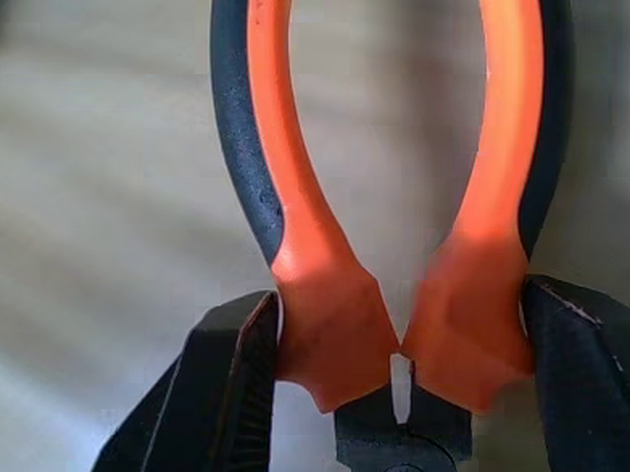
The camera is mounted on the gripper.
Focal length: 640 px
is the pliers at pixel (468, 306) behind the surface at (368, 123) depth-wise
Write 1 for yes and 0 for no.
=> 0
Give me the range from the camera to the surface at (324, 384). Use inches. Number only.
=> 3.7
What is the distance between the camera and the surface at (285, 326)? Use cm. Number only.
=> 9.3
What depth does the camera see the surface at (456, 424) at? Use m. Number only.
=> 0.092
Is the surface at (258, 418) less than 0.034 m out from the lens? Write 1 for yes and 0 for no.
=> 0
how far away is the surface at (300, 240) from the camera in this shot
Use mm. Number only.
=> 91
